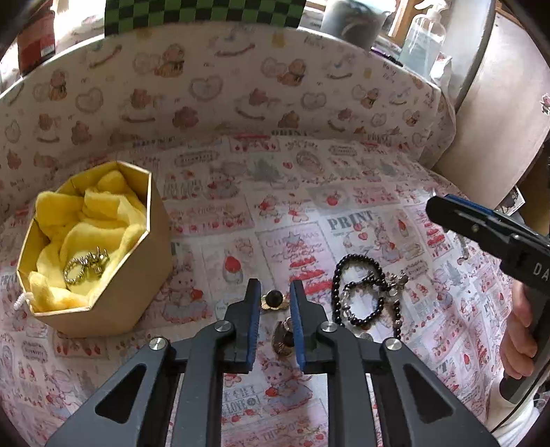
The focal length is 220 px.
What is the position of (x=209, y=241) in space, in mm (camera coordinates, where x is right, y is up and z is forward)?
(-46, -12, 148)

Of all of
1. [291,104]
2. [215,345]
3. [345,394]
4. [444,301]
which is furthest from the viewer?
[291,104]

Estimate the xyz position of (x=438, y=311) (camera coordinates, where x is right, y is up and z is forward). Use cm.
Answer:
(15.5, -8.1, 14.4)

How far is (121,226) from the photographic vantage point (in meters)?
0.120

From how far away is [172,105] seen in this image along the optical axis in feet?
0.609

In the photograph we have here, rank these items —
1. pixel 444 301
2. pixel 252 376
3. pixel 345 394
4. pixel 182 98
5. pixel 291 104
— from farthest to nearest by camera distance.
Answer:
pixel 291 104 > pixel 182 98 > pixel 444 301 > pixel 252 376 > pixel 345 394

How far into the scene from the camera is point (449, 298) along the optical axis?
0.511ft

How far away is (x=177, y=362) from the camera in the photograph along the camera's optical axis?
0.197 ft

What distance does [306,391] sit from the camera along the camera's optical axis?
99mm

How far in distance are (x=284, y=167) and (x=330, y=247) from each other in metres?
0.094

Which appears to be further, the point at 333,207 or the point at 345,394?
the point at 333,207

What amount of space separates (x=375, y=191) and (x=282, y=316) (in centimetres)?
17.1

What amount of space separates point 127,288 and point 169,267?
36 millimetres

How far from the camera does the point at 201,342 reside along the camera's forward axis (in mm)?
65

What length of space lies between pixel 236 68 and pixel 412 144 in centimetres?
36.2

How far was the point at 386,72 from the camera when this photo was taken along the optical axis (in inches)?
8.49

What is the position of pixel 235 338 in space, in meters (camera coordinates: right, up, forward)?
(-0.015, -0.044, 0.073)

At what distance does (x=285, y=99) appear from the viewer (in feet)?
0.746

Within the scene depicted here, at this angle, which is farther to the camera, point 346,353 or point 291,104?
point 291,104

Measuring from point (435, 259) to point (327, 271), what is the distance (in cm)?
14.0

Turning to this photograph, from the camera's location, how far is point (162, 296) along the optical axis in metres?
0.113

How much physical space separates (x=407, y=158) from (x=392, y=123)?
6.6 cm
